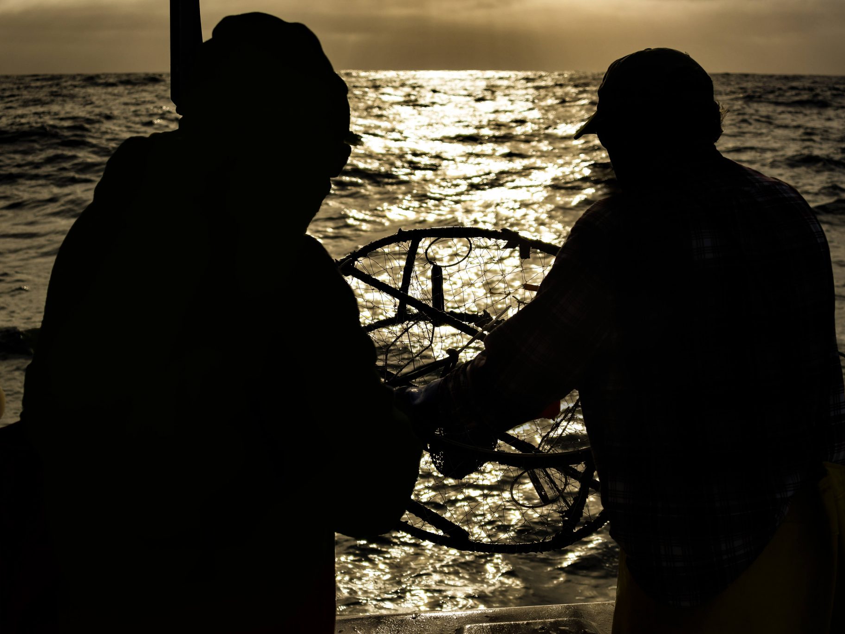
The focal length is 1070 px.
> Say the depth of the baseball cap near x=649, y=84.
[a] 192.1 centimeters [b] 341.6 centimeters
a
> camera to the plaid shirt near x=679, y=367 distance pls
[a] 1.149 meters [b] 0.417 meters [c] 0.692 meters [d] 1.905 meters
d
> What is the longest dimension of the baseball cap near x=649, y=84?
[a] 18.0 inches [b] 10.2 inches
b
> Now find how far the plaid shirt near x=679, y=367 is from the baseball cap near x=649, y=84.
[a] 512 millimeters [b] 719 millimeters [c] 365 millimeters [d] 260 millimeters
a
